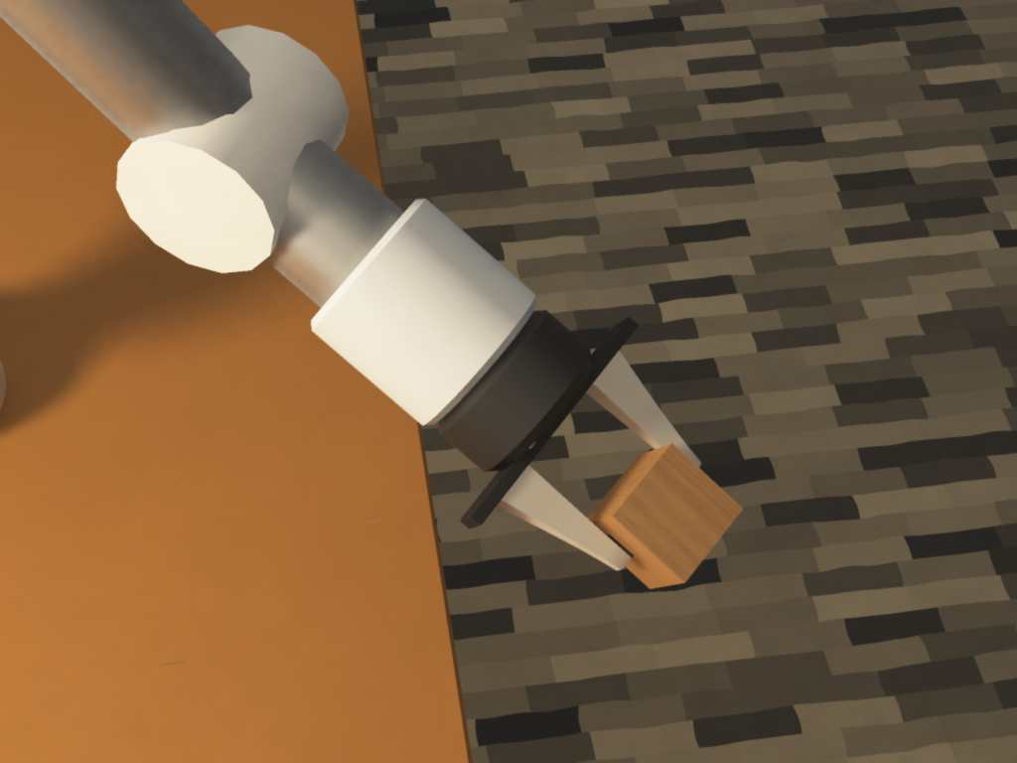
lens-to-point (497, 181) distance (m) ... 2.14
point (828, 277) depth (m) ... 2.04
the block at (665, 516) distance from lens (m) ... 0.74
